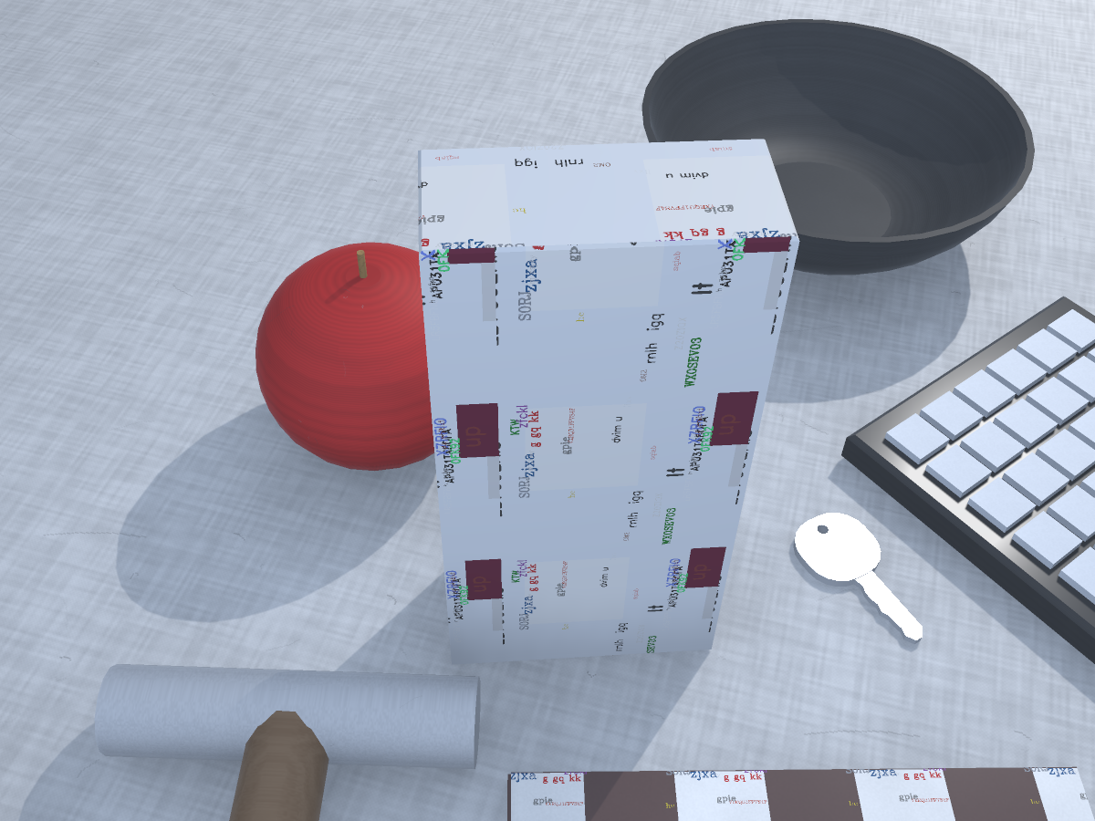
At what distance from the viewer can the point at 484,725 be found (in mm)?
377

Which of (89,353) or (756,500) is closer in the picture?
(756,500)

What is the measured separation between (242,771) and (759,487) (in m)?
0.21

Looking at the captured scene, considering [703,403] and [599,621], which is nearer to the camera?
[703,403]

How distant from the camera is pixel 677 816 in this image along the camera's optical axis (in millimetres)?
347

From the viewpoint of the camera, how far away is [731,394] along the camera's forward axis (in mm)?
306

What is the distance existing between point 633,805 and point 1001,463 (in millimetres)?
185

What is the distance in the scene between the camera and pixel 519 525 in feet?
1.11

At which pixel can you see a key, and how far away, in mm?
(851, 565), 416 mm

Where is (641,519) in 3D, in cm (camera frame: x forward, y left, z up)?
(34.1, -2.7, -3.1)

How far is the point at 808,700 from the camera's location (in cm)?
38.5

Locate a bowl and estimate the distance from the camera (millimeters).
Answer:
(853, 134), 578 millimeters

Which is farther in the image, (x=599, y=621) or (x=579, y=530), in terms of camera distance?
(x=599, y=621)

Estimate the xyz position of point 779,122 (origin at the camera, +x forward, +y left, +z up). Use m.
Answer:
(0.581, -0.111, 0.138)

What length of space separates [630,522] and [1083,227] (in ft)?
1.06

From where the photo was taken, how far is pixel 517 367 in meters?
0.29

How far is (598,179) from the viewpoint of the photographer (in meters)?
0.28

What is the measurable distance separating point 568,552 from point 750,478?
0.12 m

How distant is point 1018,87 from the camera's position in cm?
62.8
